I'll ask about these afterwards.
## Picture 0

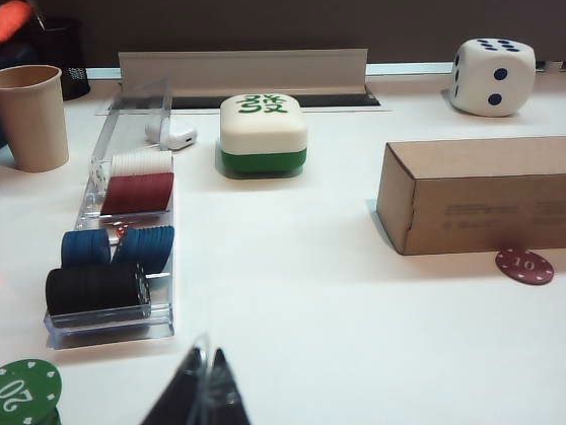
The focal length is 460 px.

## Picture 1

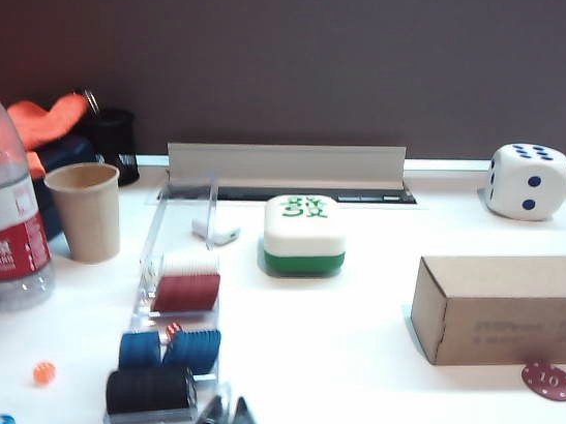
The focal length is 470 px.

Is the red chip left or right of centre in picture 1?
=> Right
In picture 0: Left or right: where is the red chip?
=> Right
